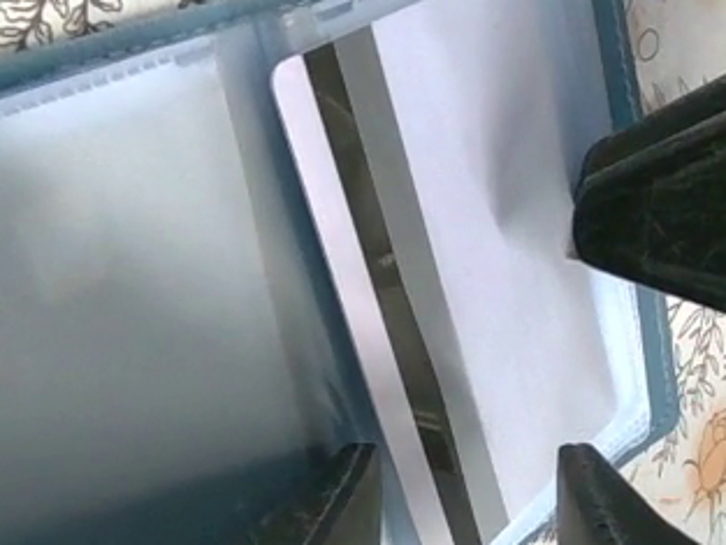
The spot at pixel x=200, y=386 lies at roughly 5 in from the camera.
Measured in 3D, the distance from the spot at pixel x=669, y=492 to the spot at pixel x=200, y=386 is 5 in.
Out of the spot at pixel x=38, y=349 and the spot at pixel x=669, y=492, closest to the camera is the spot at pixel x=38, y=349.
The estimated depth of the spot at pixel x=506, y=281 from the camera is 6 in.
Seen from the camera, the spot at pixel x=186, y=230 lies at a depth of 5 in.
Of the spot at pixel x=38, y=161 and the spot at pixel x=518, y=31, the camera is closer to the spot at pixel x=38, y=161.
